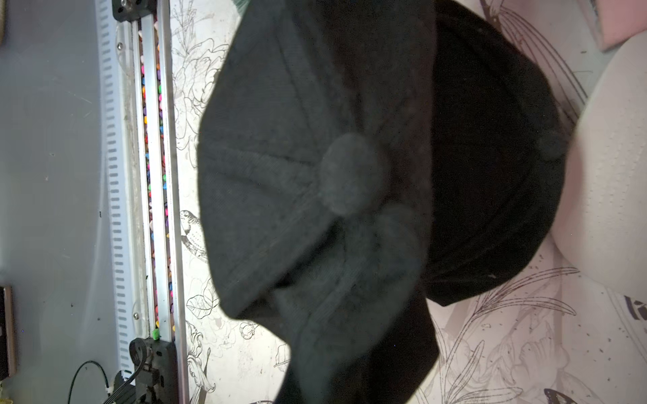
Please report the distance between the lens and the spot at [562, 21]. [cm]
16.6 cm or so.
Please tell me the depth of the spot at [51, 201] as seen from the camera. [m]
Looks like 0.385 m.
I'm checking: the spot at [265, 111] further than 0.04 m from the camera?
yes
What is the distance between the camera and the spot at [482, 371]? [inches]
It's about 7.5 in away.
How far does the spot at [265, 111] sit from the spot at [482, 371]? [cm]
Just about 25.5 cm.
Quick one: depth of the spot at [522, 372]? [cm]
18.2 cm.
